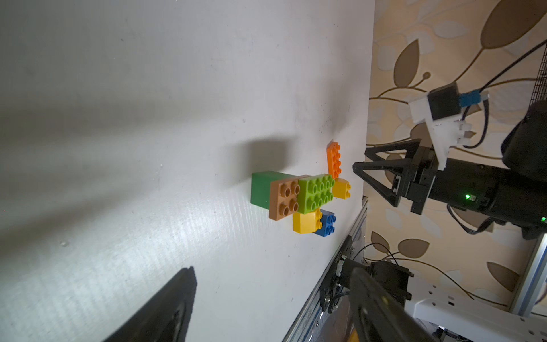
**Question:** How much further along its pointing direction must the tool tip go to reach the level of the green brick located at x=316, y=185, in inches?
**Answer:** 4

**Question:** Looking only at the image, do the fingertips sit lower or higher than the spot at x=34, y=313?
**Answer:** higher

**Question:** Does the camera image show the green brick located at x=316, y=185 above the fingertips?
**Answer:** yes

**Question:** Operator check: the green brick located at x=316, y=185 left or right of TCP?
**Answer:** right

